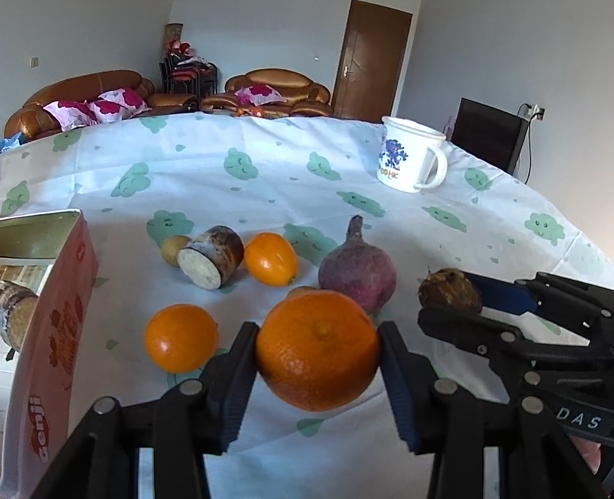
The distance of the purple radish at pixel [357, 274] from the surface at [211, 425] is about 0.127m.
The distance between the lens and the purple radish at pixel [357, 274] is 0.177m.
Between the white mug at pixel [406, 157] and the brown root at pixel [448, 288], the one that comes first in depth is the brown root.
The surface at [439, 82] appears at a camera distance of 2.655m.
